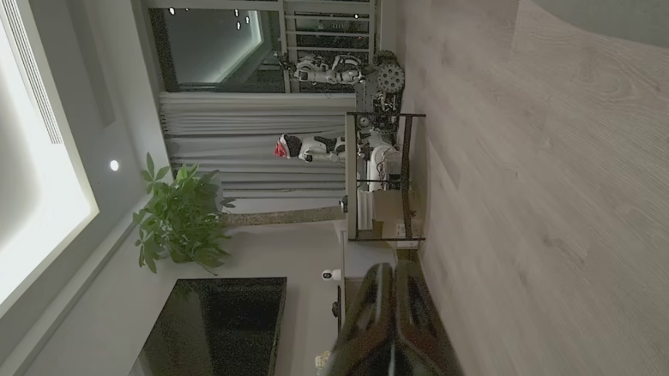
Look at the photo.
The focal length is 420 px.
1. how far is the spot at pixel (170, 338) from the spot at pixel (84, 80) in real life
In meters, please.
roughly 2.38 m
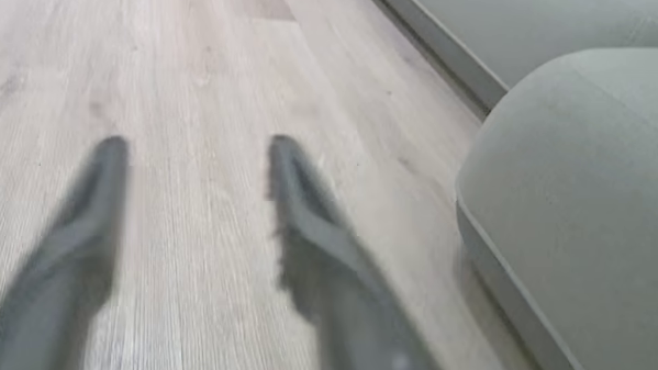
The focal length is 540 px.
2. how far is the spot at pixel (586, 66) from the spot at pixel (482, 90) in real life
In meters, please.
roughly 0.52 m
